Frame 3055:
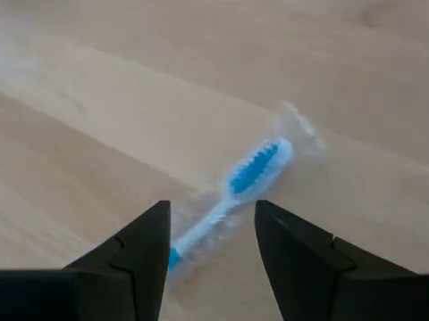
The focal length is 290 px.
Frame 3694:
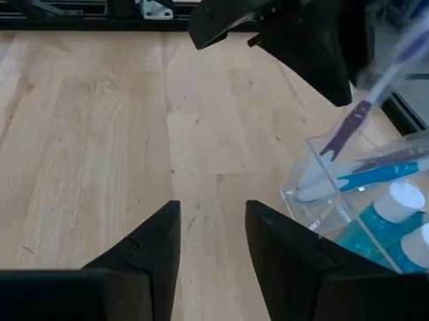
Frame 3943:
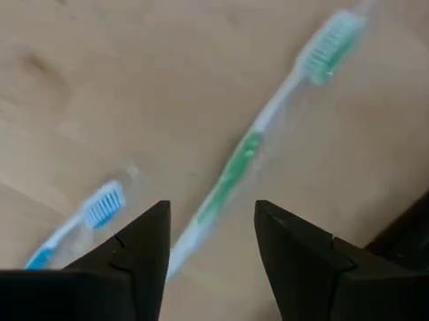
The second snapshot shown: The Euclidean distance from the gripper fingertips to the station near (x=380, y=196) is sixteen centimetres.
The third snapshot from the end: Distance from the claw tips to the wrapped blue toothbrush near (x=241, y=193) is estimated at two centimetres.
